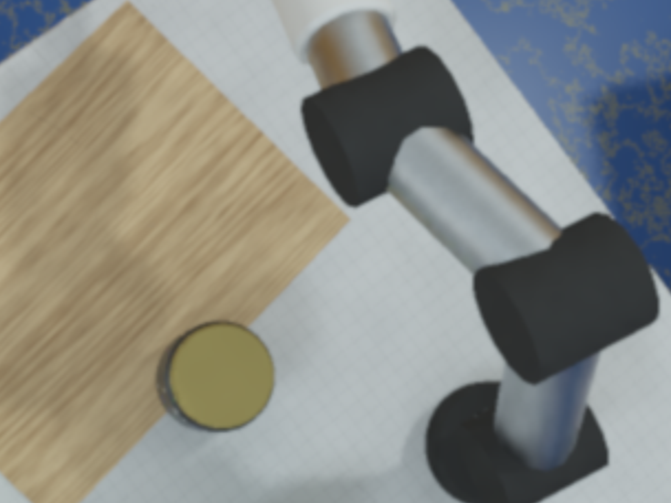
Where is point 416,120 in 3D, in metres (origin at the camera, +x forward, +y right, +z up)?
(0.934, 0.048, 0.079)

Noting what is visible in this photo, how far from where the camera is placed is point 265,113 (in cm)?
123.1

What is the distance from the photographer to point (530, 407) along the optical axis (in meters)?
1.002

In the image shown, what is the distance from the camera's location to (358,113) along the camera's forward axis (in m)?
0.929

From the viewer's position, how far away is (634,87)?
7.135 feet

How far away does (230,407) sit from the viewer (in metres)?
1.093

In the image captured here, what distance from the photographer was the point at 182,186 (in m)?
1.209

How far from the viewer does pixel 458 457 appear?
3.923 ft

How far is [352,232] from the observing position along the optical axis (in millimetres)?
1234

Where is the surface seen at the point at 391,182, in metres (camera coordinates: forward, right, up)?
(0.944, 0.034, 0.042)

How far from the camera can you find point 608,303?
2.935 feet
